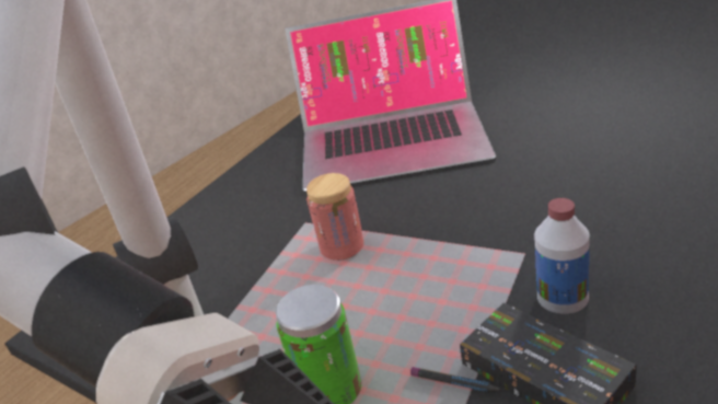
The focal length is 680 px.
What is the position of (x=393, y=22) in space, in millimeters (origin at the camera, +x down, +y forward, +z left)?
(-363, 1379, -70)

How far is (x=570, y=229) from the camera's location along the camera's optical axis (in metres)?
0.832

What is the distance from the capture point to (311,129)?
55.87 inches

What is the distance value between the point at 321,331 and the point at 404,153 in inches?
23.24

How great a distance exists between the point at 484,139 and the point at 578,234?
459 millimetres

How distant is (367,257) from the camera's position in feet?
3.441

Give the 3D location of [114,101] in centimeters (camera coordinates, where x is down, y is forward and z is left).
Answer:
(-9.7, 64.9, 23.6)

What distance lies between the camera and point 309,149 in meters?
1.351

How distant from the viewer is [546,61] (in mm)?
1526

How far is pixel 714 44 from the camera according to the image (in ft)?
4.773

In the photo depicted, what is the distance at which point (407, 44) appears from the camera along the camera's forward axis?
4.547ft

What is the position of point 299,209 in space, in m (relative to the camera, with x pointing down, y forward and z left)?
(0.013, 1.197, 0.105)

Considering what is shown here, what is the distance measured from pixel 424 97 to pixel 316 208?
19.66 inches

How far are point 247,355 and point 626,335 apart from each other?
61.4 cm

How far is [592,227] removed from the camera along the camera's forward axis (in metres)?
1.023

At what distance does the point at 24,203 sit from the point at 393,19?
1105mm

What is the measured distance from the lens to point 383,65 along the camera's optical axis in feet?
4.573
